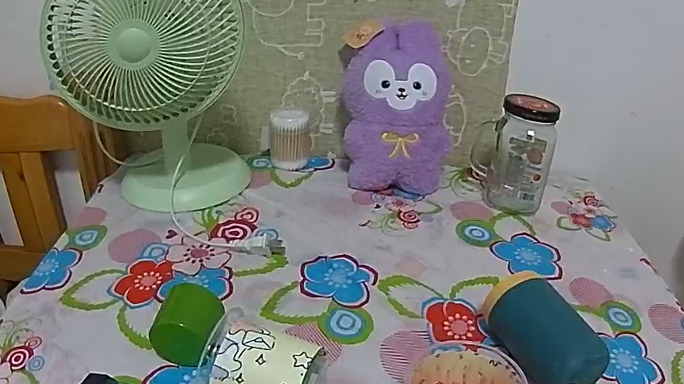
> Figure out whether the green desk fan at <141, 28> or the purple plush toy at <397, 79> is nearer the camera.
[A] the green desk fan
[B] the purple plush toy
[A] the green desk fan
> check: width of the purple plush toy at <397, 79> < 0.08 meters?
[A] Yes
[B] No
[B] No
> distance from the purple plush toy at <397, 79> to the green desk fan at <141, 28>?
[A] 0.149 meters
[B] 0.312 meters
[B] 0.312 meters
